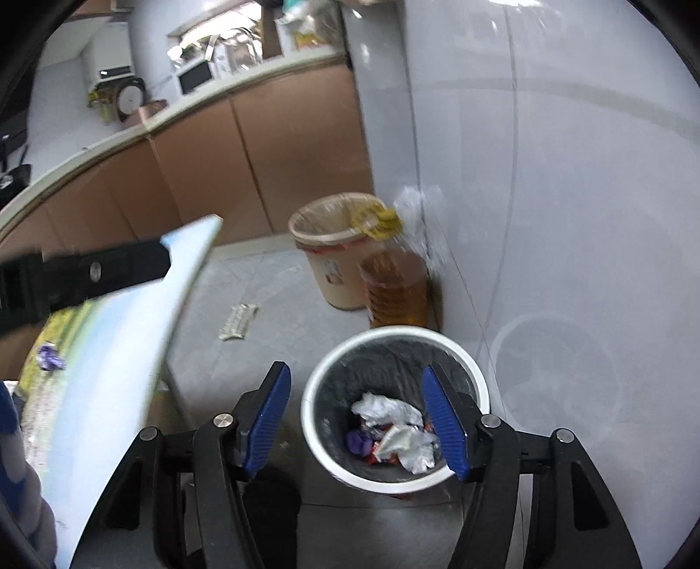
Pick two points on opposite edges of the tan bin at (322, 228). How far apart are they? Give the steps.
Actual size ≈ 34.7 cm
Opposite edges: (333, 305), (336, 195)
Size in the image = sqrt((336 - 333)^2 + (305 - 195)^2) = 110 px
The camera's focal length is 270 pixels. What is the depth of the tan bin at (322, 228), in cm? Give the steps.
Distance = focal length * actual size / size in the image = 270 * 34.7 / 110 = 85.2 cm
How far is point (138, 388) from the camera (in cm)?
15.6
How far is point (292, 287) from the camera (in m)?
0.969
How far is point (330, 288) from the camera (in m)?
0.778
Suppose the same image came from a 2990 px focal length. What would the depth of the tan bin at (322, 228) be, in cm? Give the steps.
Distance = focal length * actual size / size in the image = 2990 * 34.7 / 110 = 943.2 cm
